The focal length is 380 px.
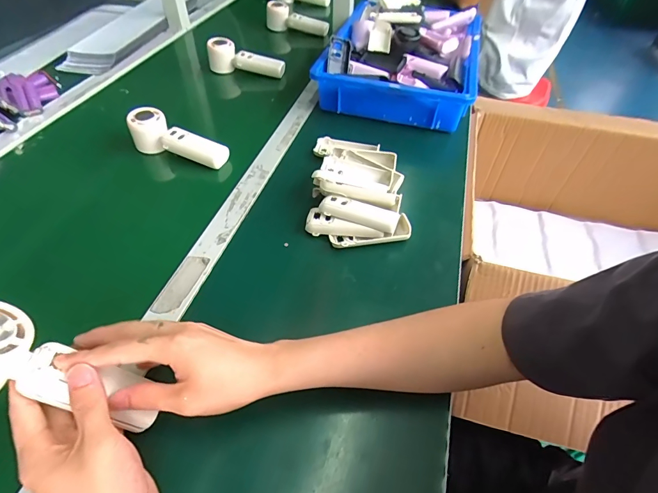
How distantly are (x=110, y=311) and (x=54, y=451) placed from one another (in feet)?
2.308

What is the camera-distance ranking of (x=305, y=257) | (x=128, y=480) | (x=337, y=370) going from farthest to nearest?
1. (x=305, y=257)
2. (x=337, y=370)
3. (x=128, y=480)

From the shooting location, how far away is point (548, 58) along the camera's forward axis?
1304 mm

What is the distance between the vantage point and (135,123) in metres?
0.596

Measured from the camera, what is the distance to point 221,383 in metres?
0.314

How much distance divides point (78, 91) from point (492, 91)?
4.275 ft

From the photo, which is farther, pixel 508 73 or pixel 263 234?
pixel 508 73

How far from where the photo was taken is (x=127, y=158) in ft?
2.342

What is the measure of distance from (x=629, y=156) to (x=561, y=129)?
0.153m

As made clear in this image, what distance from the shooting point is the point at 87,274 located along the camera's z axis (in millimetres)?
845

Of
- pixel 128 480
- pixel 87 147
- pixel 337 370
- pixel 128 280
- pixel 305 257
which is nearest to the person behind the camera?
pixel 128 480

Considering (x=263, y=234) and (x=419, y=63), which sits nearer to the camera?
(x=263, y=234)

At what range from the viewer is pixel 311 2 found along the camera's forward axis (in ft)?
3.704

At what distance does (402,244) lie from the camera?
0.506 m

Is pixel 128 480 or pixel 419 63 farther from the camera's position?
pixel 419 63

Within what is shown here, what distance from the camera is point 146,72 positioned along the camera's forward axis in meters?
1.039

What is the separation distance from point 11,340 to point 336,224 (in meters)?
0.343

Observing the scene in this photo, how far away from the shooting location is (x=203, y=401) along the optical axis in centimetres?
30.7

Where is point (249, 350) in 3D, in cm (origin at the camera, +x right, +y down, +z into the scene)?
(-6.9, 9.1, 33.4)

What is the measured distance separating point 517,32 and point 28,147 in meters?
1.391

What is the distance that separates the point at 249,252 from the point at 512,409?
15.19 inches

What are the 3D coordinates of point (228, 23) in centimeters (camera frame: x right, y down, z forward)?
(-34.1, -75.9, 129.9)

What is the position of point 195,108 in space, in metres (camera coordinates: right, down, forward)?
(-0.411, -0.426, 1.177)
